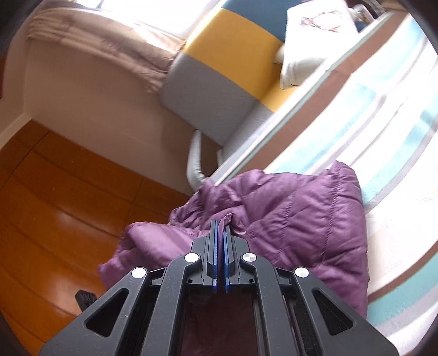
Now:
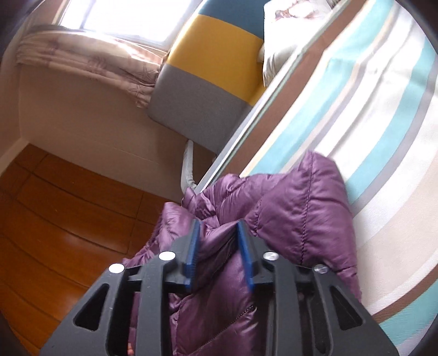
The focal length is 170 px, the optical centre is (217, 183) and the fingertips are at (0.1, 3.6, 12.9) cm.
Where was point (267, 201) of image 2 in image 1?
[302, 194]
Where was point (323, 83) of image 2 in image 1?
[348, 103]
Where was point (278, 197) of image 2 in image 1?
[312, 192]
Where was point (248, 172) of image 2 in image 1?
[274, 169]
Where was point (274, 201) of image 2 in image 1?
[309, 195]
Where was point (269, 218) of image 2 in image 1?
[303, 207]
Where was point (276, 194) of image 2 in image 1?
[311, 189]
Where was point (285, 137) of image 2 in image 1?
[311, 144]
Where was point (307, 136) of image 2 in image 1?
[331, 147]
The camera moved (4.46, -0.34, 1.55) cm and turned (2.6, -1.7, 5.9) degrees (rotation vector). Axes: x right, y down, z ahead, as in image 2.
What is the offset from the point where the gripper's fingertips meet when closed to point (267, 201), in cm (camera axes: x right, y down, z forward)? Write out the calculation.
Match in image 1: (302, 194)
Lens distortion: too large to triangulate
Estimated depth ~ 11.7 cm
Right of the camera ~ 3.6 cm
Down from the camera ~ 1.3 cm
From the fingertips = (right, down, depth) - fingertips = (3.6, 1.3, 11.7) - (0.1, 3.6, 12.9) = (3.5, -2.3, -1.2) cm
If I closed now, would that point be between the fingertips? no
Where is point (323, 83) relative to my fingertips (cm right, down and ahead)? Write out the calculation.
Match in image 1: (348, 103)
Lens distortion: too large to triangulate
Estimated depth ~ 13.2 cm
Right of the camera ~ 11.5 cm
Down from the camera ~ -10.7 cm
From the fingertips = (right, down, depth) - fingertips = (11.5, -10.7, 13.2) - (0.1, 3.6, 12.9) = (11.4, -14.3, 0.3) cm
If I closed now, would that point be between the fingertips? no
